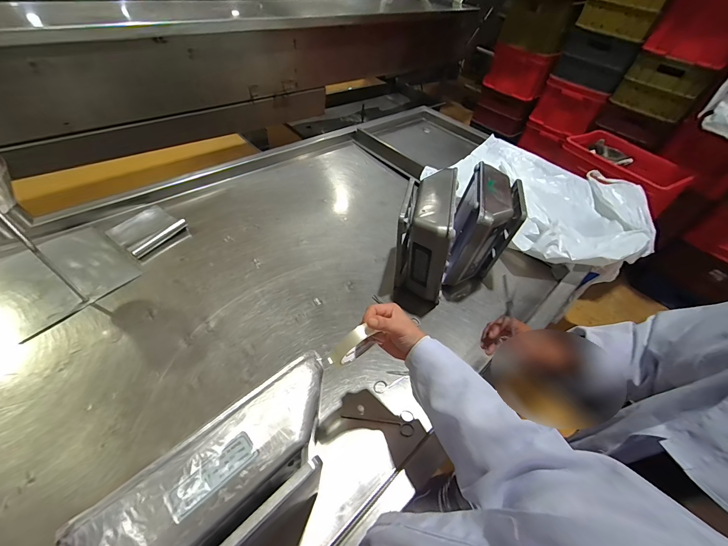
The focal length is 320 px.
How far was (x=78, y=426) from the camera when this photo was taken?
0.56 metres

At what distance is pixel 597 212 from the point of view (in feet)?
3.76

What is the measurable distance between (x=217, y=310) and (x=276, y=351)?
17.9 centimetres

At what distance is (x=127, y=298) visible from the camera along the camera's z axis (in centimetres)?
73.4

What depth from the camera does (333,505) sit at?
51.3 centimetres

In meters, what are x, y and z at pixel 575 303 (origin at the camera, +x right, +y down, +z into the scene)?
(1.299, 0.190, 1.956)

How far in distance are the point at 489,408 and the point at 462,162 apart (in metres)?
1.19

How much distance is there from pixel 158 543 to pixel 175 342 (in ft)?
1.50

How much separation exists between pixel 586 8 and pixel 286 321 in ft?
6.83

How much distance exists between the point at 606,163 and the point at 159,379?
192.6cm

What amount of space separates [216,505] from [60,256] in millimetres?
804

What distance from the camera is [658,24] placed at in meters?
1.32

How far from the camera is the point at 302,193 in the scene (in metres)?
1.07

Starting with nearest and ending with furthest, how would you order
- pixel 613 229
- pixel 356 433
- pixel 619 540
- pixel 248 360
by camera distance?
pixel 619 540
pixel 356 433
pixel 248 360
pixel 613 229

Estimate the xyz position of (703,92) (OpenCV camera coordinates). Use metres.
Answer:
(1.403, -0.743, 1.316)

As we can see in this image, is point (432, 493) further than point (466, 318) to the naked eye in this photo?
Yes

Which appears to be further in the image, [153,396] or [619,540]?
[153,396]

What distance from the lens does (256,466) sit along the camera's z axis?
341mm

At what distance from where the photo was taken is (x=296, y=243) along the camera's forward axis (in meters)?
0.92

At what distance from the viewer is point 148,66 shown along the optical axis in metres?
1.23

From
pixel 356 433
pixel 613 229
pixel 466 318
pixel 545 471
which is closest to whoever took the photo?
pixel 545 471

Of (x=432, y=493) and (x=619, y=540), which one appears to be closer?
(x=619, y=540)

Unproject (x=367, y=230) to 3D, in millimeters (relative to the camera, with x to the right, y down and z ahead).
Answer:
(11, -134, 1008)
